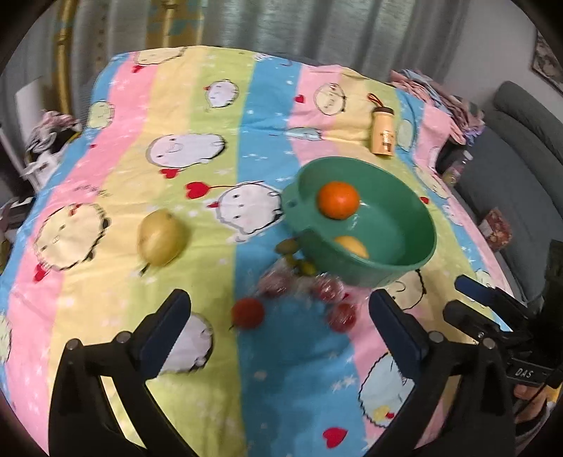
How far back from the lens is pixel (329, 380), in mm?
172 millimetres.
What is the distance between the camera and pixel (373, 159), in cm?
It's roughly 51.0 centimetres from the lens.
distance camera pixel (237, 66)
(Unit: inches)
Estimated at 16.1 inches.
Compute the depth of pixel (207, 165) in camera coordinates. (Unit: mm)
It's roughly 361 millimetres from the lens.
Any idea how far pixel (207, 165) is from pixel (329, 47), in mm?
Approximately 891 millimetres.
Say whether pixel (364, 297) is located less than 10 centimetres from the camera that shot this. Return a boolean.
false
